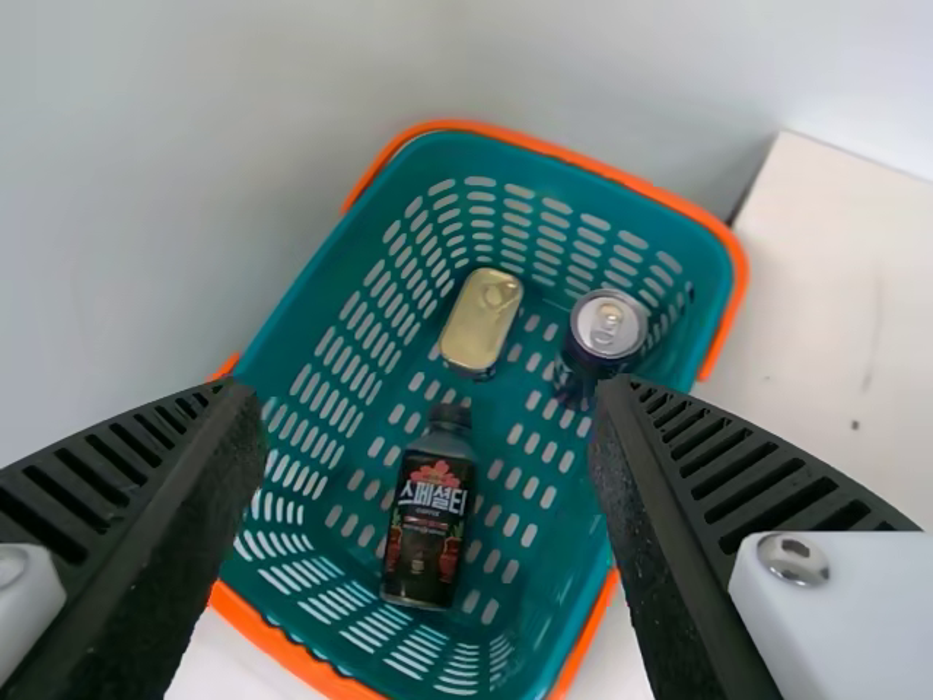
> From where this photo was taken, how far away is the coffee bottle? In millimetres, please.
Approximately 444 millimeters
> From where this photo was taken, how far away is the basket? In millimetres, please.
Approximately 433 millimeters
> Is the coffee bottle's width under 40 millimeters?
No
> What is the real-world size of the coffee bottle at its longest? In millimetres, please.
Approximately 161 millimeters
